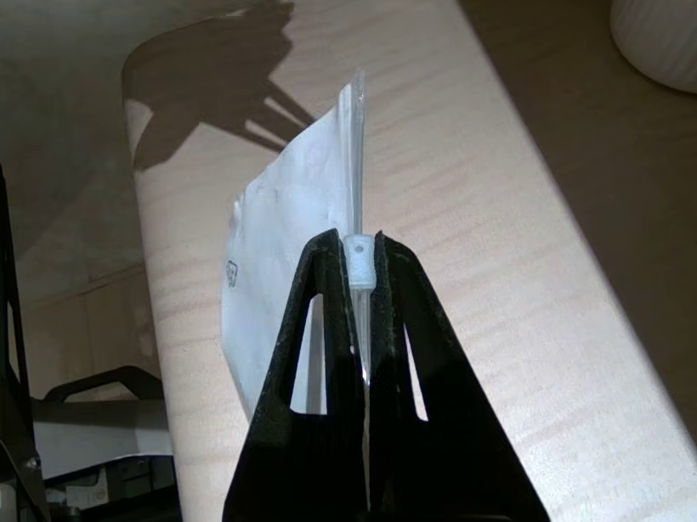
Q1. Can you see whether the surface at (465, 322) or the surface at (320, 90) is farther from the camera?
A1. The surface at (320, 90).

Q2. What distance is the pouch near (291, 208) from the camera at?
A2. 14 cm.

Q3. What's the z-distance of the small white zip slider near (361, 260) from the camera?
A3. 11 cm.

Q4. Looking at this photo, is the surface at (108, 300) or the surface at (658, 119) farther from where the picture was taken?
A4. The surface at (108, 300).

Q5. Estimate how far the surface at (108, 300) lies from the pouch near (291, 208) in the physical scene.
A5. 108 cm.

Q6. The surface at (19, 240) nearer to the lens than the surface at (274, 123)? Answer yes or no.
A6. No.

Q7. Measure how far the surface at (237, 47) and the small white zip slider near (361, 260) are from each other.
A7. 25 cm.

